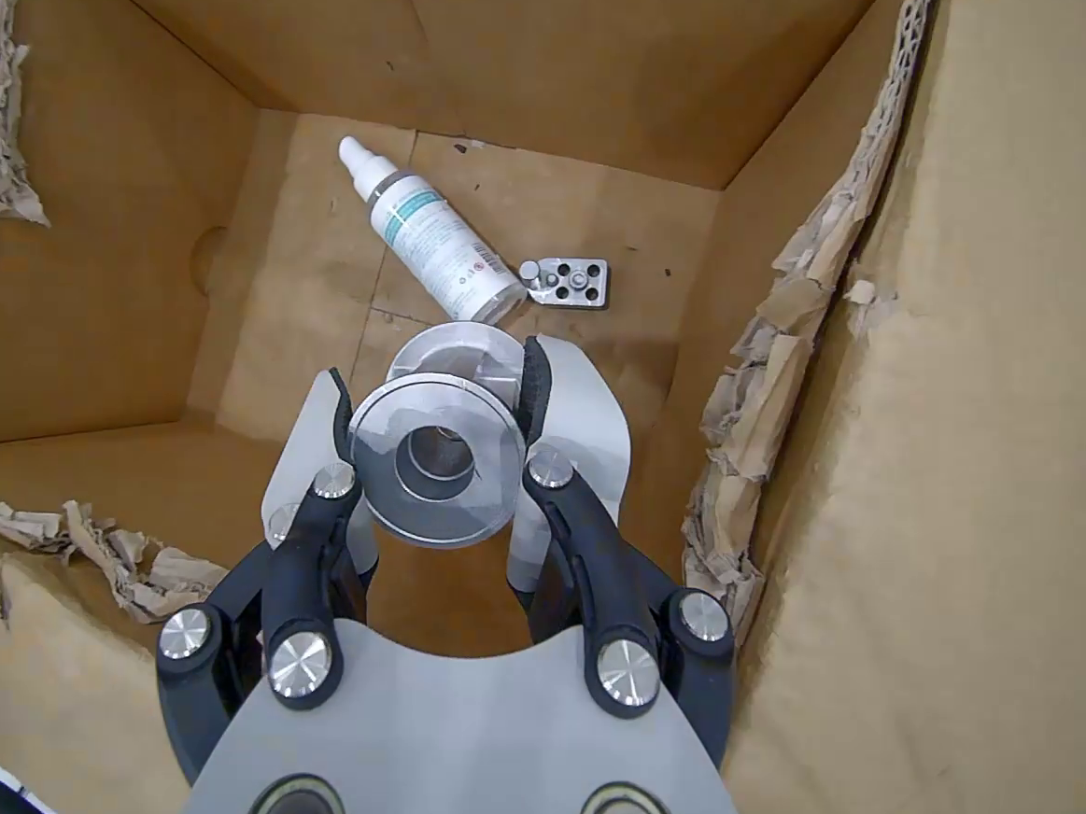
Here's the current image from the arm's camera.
The real width of the bottle seen at (430, 245) is roughly 3.9 cm.
Measured point to point, the bottle seen at (430, 245) and the box seen at (562, 68) are 10.1 cm apart.
In the depth comparison of the bottle seen at (430, 245) and the box seen at (562, 68), the closer one is the box.
